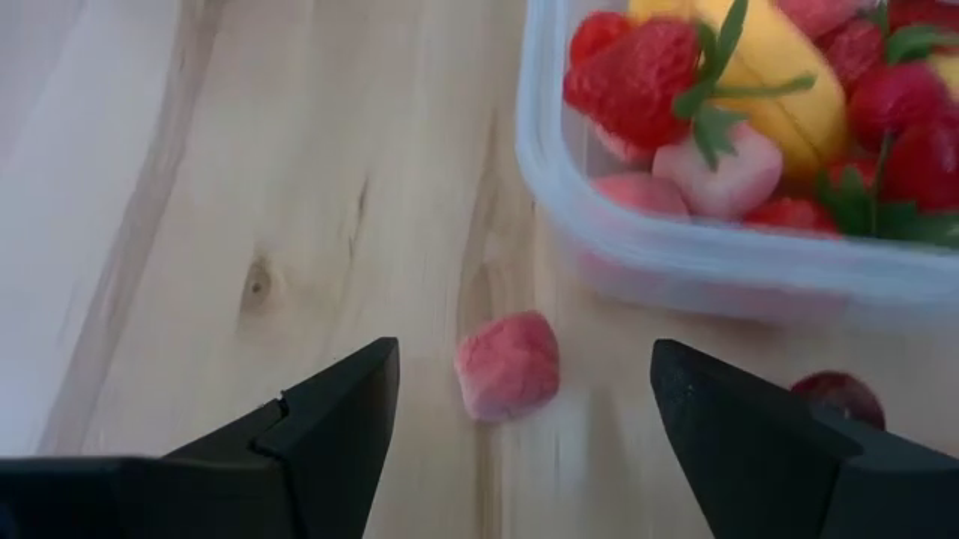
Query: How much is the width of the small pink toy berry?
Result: ~1 inch
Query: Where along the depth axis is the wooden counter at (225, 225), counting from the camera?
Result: ~6 inches
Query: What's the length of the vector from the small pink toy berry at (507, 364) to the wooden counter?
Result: ~4 inches
